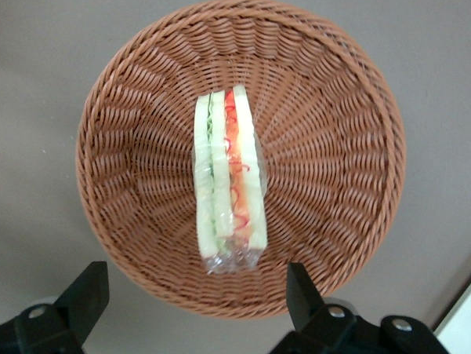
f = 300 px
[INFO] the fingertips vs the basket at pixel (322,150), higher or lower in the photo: lower
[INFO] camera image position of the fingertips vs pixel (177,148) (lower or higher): lower
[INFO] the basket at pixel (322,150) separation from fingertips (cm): 19
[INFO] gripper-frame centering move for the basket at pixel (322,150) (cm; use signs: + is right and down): (11, -5)
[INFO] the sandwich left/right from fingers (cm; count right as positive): 2
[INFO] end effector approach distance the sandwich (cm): 7
